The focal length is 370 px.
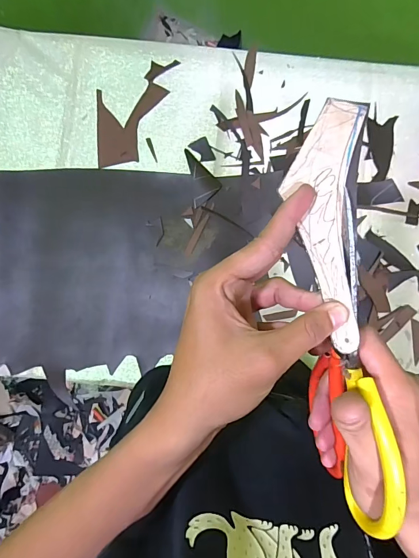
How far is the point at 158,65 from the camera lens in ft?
2.104

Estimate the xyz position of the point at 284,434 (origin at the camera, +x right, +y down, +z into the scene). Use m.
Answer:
(0.067, 0.139, 0.332)

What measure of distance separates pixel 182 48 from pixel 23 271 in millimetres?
471

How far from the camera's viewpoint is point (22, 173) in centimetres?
62.8

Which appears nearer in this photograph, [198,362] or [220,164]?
[198,362]

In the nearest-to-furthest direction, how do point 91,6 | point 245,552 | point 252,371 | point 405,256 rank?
point 252,371 → point 245,552 → point 405,256 → point 91,6

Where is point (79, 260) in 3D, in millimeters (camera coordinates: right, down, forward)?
(-221, -32, 628)

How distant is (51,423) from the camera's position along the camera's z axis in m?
1.294

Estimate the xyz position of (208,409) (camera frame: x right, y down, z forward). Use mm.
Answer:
(-1, 74, 209)

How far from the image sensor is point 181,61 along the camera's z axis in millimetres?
643

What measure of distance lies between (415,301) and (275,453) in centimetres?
43.8

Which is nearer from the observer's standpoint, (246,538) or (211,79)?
(246,538)

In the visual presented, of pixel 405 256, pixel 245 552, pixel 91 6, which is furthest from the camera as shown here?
pixel 91 6

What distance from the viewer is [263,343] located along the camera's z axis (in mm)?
209

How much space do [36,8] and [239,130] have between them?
0.638m

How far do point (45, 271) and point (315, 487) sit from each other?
0.520 metres

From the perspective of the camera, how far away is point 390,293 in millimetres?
627

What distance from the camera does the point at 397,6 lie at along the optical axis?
101.6 centimetres

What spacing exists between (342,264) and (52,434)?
134.9 centimetres

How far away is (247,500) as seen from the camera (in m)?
0.273

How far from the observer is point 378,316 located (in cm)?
61.9
